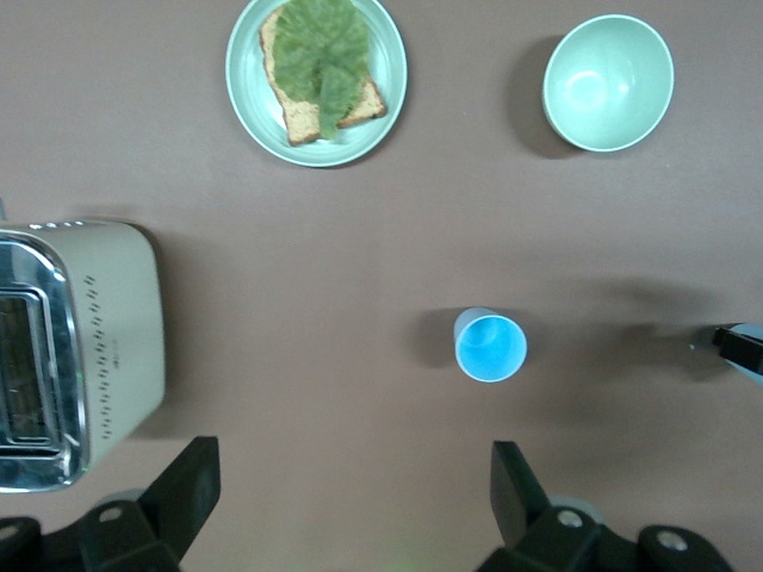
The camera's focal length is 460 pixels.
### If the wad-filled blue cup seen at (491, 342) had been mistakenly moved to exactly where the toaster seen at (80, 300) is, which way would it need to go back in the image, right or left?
right

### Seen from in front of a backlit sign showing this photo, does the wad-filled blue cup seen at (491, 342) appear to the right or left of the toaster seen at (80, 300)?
right

